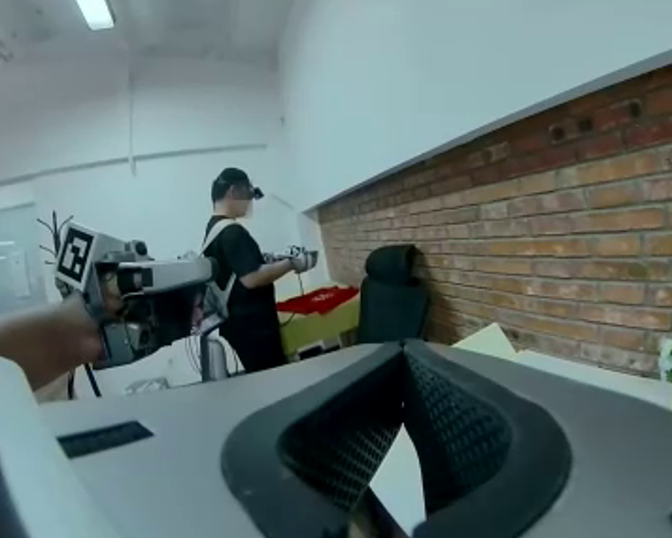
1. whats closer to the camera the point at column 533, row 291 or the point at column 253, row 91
Closer: the point at column 533, row 291
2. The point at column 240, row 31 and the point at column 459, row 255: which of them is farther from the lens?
It would be the point at column 240, row 31.
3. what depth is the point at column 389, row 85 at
About 88.8 centimeters from the camera.
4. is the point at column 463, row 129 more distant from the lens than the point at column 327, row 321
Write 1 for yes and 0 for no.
0
